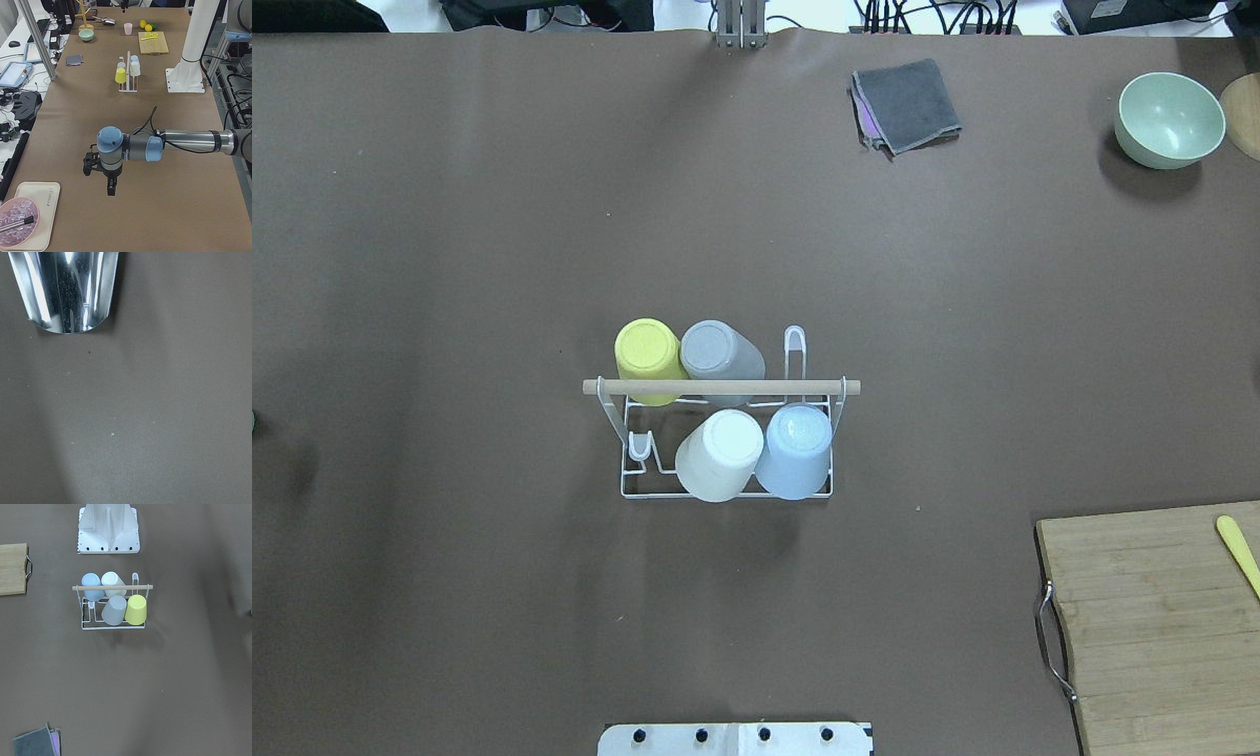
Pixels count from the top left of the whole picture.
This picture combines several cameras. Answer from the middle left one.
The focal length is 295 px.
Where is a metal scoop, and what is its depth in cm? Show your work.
Pixel: (62, 270)
Edge pixels: (13, 273), (115, 273)
Size in pixels = 115 - 13 = 102 px
True size ~ 8.4 cm
Depth = focal length * true size / size in pixels = 295 * 8.4 / 102 = 24.3 cm
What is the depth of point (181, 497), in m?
0.280
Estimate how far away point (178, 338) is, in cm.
27.1
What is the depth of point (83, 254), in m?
0.242
